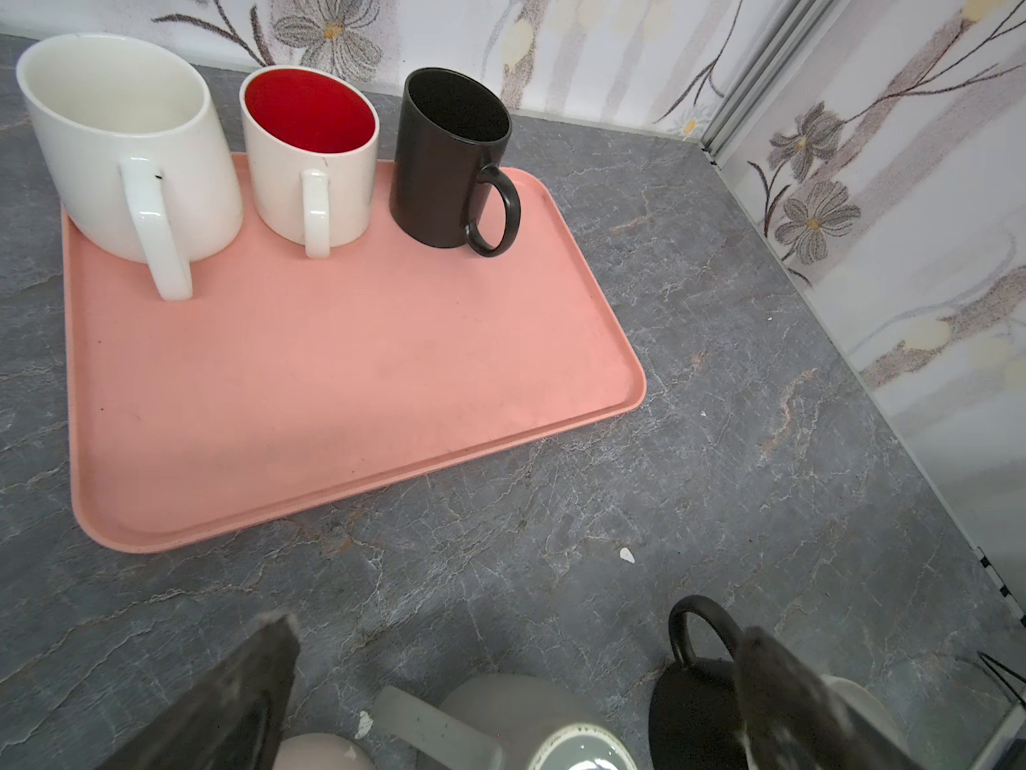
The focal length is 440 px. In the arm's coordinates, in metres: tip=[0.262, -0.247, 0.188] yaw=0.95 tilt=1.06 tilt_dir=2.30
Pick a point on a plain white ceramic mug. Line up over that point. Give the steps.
Plain white ceramic mug: at (131, 205)
Where the gripper would land: (385, 669)
Error right in the picture ≈ -0.164 m
Error up in the picture ≈ 0.188 m
Picture right, in the arm's axes = (cos(yaw), sin(yaw)) = (cos(0.95), sin(0.95)) = (0.582, 0.813)
Picture up, in the arm's axes = (-sin(yaw), cos(yaw)) = (-0.813, 0.582)
Move = error right × picture right + error up × picture up = -0.164 × (0.582, 0.813) + 0.188 × (-0.813, 0.582) = (-0.248, -0.024) m
Goal = tip + move = (0.262, -0.247) + (-0.248, -0.024) = (0.014, -0.271) m
Length of the move = √((-0.248)² + (-0.024)²) = 0.249 m
Lined up already (within 0.02 m)? 0.249 ≥ 0.02, so no
